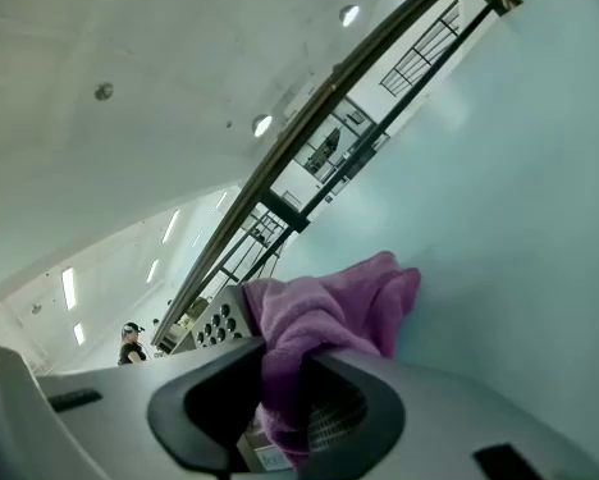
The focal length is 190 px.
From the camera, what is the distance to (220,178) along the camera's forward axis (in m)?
3.957

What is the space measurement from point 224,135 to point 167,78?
6.647 feet

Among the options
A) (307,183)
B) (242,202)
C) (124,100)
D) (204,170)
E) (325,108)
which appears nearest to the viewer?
(325,108)

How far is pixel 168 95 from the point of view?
219.1 centimetres

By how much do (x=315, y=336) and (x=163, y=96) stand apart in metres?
3.663

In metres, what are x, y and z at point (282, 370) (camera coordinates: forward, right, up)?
(0.088, -0.008, -0.068)

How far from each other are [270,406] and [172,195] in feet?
10.579

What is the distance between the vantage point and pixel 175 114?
256.9 cm

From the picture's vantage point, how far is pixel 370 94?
544.7 cm

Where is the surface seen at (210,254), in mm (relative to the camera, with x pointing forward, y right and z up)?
(818, -401, -63)

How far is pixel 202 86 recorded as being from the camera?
258.7cm

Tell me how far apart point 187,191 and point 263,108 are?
10.389 feet

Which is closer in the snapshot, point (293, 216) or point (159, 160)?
point (293, 216)

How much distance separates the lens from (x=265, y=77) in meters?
3.596

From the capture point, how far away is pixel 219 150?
421.4 cm

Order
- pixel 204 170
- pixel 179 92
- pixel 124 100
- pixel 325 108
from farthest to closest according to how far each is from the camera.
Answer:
pixel 204 170, pixel 179 92, pixel 124 100, pixel 325 108

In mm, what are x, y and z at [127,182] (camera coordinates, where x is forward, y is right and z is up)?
(1900, -2205, 770)

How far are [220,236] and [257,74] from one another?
440.3 cm

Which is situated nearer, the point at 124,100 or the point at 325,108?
the point at 325,108

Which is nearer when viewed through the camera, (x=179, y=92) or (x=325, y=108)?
(x=325, y=108)

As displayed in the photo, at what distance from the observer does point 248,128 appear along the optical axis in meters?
4.568

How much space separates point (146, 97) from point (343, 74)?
3.104 metres

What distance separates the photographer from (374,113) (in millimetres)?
5858
